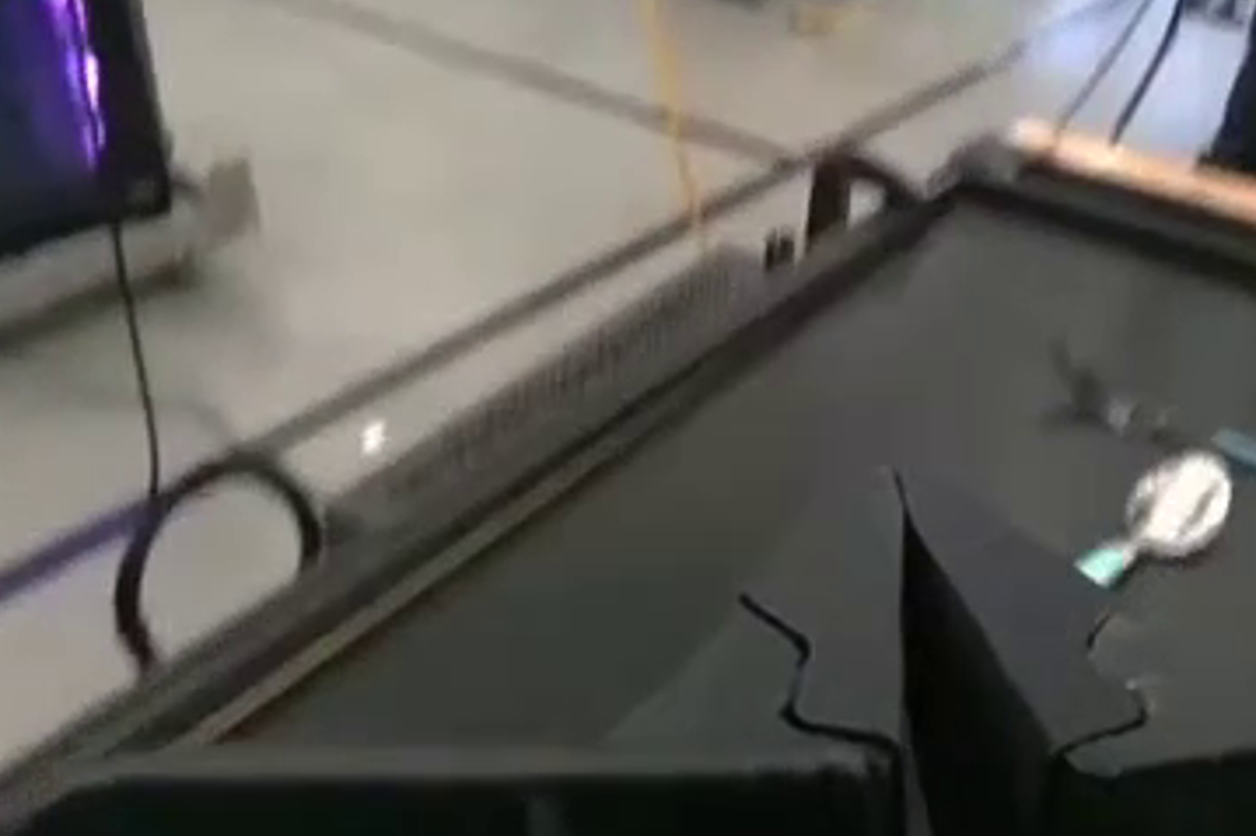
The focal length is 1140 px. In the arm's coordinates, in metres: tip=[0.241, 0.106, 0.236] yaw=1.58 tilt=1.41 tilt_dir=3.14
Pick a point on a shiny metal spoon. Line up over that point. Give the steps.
Shiny metal spoon: pixel (1180, 501)
Going straight down, the gripper lands: below the image
Error right in the image ≈ 0.179 m
Error up in the image ≈ 0.315 m
Image right, in the arm's axes = (cos(yaw), sin(yaw)) = (cos(1.58), sin(1.58)) = (-0.009, 1.000)
Image up, in the arm's axes = (-sin(yaw), cos(yaw)) = (-1.000, -0.009)
Move = error right · image right + error up · image up = 0.179 · (-0.009, 1.000) + 0.315 · (-1.000, -0.009) = (-0.317, 0.176) m
Target = tip + move = (0.241, 0.106) + (-0.317, 0.176) = (-0.076, 0.282) m
Length of the move = √((-0.317)² + 0.176²) = 0.363 m
Lined up before the move (within 0.02 m)? 0.363 ≥ 0.02, so no
